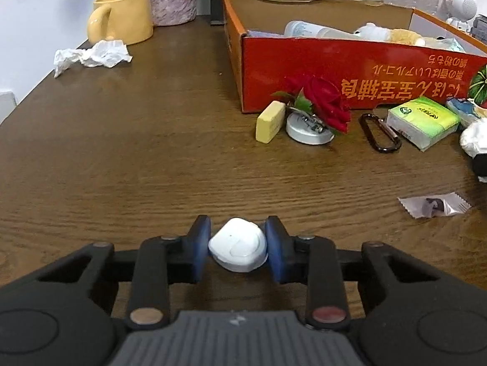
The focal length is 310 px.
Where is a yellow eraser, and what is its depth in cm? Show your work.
Position in the image: (271, 122)
Opposite edges: (256, 141), (283, 103)
Apparent span = √((283 - 256)² + (141 - 103)²) = 47 px
Real span ≈ 3.8 cm
Depth = focal length × real span / apparent span = 310 × 3.8 / 47 = 25.1 cm
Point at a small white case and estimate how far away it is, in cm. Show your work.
Position in the image: (238, 245)
Opposite edges: (222, 266), (260, 228)
Apparent span = √((260 - 222)² + (266 - 228)²) = 54 px
Real span ≈ 2.5 cm
Depth = focal length × real span / apparent span = 310 × 2.5 / 54 = 14.4 cm
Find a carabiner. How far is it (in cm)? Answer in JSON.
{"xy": [381, 133], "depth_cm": 25.6}
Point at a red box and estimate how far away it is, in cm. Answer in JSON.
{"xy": [366, 77], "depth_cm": 26.2}
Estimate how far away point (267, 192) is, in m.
0.201
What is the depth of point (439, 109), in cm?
25.3
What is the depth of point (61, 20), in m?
0.611
